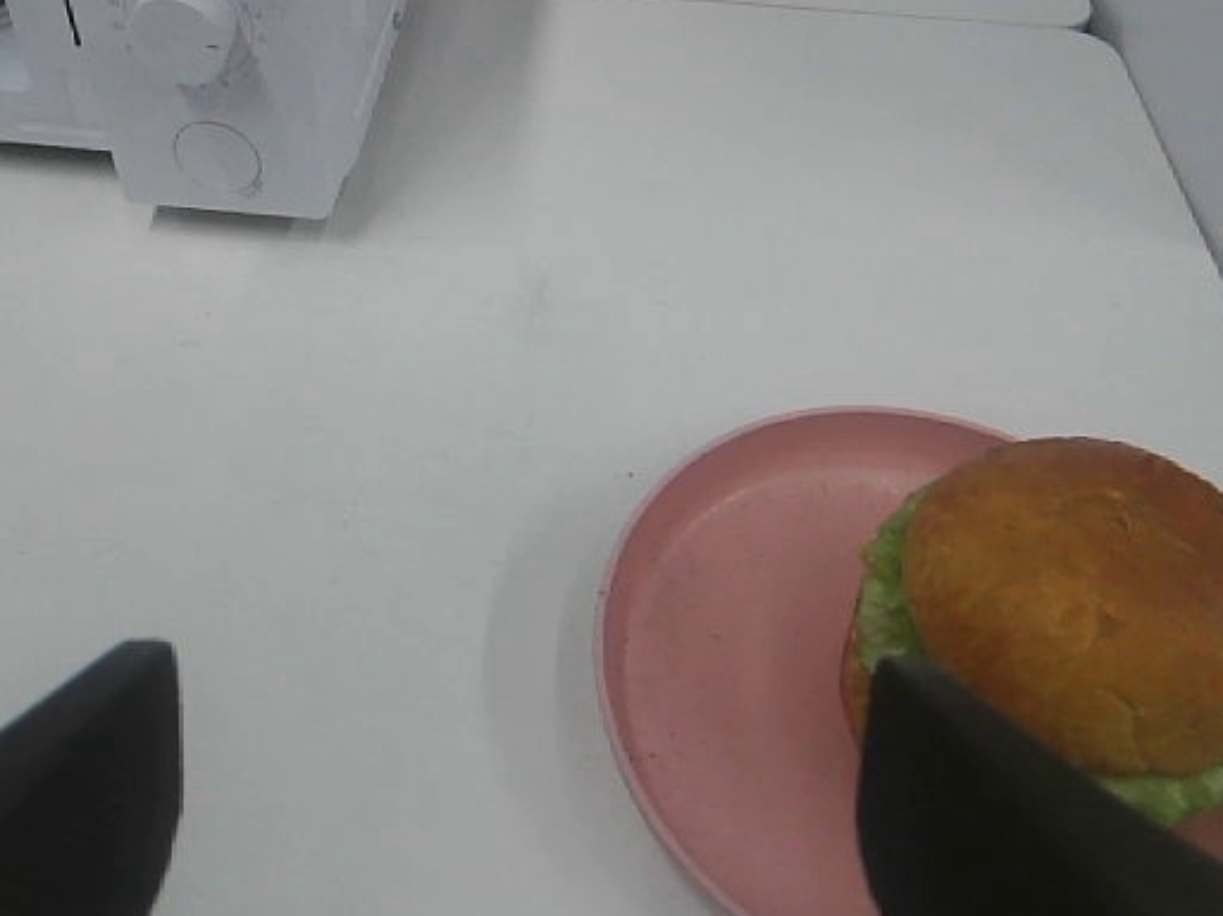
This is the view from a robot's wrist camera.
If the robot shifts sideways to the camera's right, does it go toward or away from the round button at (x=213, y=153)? away from
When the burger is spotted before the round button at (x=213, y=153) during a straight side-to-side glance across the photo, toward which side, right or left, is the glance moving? left
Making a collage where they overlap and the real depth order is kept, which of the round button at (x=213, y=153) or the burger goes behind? the round button
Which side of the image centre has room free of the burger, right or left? left
